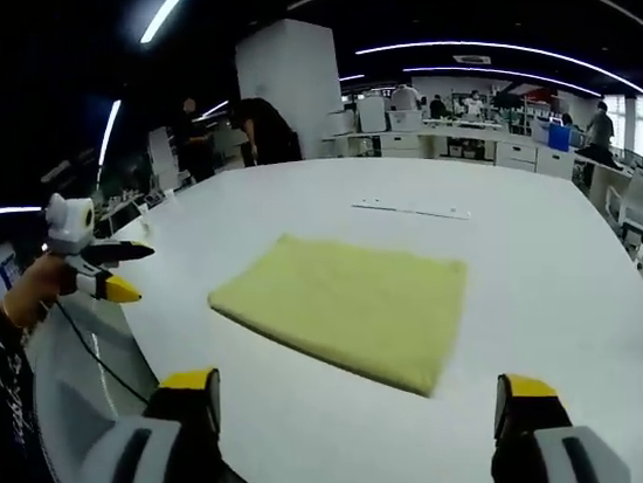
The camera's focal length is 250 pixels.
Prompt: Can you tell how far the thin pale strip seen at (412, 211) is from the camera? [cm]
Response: 54.6cm

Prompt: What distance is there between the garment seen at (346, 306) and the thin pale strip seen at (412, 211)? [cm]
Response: 33.0cm

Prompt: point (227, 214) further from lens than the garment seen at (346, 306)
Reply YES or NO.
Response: YES

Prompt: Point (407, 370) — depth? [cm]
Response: 21.5cm

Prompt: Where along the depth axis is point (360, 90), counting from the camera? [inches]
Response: 227.1in

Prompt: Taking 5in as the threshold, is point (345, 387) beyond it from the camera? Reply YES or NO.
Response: YES

